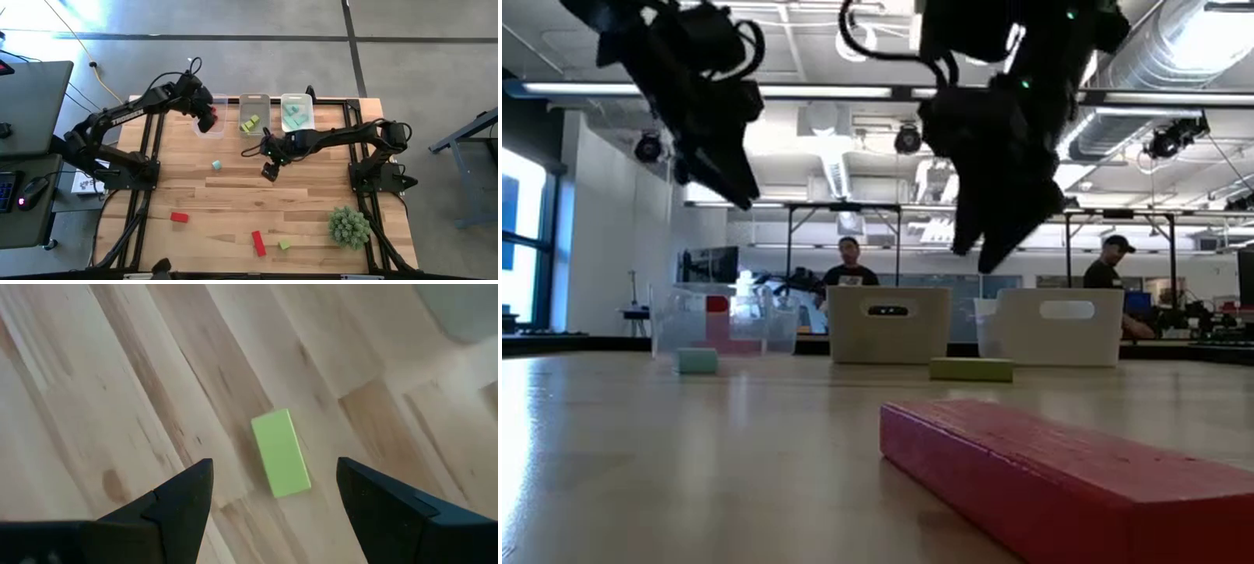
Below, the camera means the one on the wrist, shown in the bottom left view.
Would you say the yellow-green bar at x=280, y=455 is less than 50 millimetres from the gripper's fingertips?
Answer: Nope
